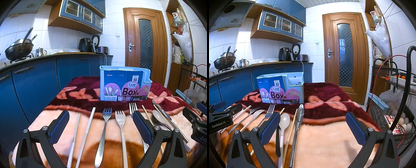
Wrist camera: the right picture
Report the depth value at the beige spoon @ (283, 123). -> 17.3 centimeters
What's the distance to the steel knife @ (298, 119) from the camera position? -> 19.4 centimeters
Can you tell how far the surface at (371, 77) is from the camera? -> 115.0 centimeters
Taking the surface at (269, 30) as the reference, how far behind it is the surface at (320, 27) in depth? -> 51.2 centimeters
